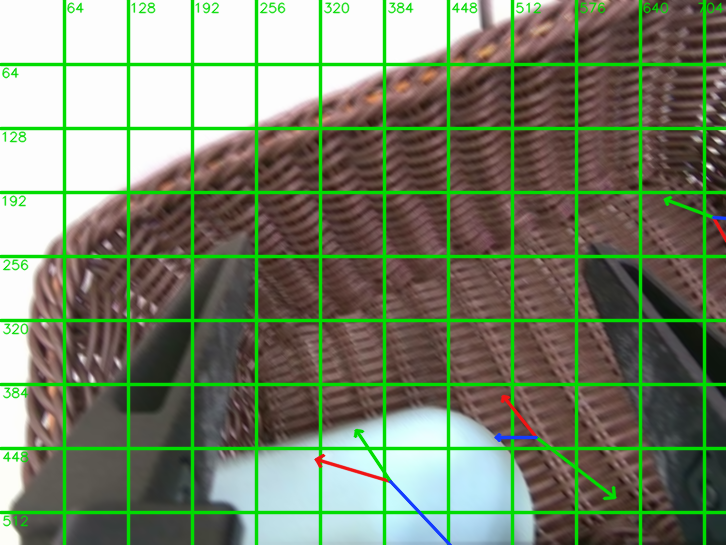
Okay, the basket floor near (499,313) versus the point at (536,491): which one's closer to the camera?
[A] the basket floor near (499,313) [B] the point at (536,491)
[B] the point at (536,491)
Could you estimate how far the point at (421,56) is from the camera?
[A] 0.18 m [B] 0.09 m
[A] 0.18 m
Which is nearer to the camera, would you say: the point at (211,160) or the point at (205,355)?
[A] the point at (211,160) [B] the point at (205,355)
[B] the point at (205,355)
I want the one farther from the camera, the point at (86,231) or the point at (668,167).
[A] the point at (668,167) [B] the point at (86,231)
[A] the point at (668,167)
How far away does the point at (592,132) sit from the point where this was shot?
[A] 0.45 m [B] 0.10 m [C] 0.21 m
[C] 0.21 m
